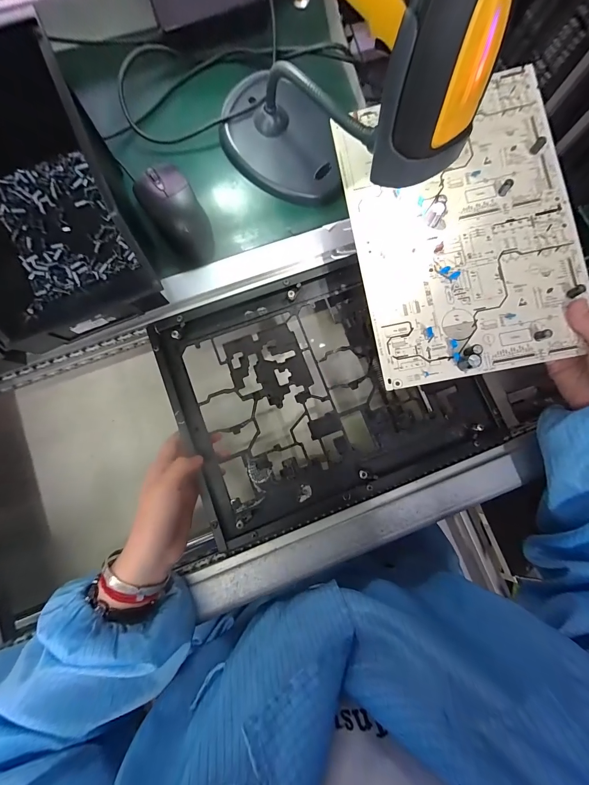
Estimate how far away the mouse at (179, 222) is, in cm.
34.4
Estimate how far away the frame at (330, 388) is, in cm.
34.8
